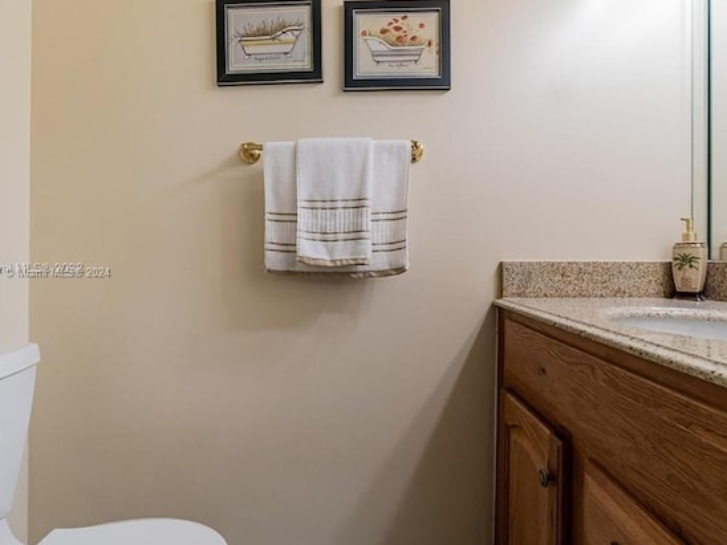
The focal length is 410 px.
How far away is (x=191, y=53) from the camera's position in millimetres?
1239

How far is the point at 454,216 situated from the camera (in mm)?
1222

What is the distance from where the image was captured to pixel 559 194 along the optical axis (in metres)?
1.21

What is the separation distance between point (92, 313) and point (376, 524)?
3.52 feet

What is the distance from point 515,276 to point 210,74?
1101 millimetres

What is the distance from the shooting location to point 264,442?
1236 mm

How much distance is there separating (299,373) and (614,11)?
4.69ft

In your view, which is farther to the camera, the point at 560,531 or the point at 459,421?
the point at 459,421

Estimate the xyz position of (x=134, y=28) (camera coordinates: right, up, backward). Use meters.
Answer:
(-0.69, 0.74, -1.24)

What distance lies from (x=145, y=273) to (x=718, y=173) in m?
1.71

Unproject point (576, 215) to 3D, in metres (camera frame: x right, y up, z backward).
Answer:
(0.64, 0.17, -1.21)

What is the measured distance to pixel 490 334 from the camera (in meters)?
1.22

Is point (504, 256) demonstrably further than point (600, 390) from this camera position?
Yes

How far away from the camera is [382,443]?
4.01ft

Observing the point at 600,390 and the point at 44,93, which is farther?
the point at 44,93

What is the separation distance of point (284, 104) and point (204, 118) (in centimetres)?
25

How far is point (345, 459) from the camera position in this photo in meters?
1.23

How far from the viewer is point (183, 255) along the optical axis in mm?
1244

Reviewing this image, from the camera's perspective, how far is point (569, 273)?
120 centimetres

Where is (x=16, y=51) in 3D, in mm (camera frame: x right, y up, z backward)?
(-1014, 648, -1204)

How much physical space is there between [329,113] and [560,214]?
0.76 metres
